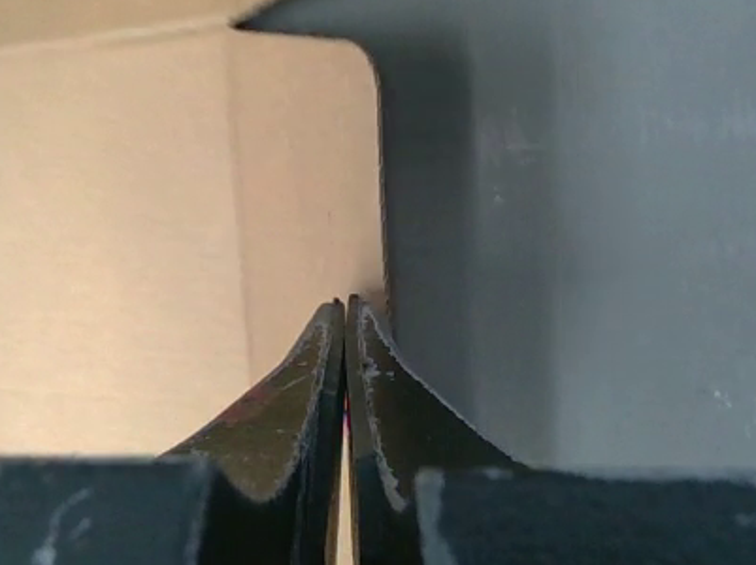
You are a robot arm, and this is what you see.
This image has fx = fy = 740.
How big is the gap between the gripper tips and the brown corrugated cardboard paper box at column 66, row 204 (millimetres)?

113 mm

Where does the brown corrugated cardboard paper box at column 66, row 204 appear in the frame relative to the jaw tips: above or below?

above

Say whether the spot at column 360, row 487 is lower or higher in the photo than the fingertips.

lower

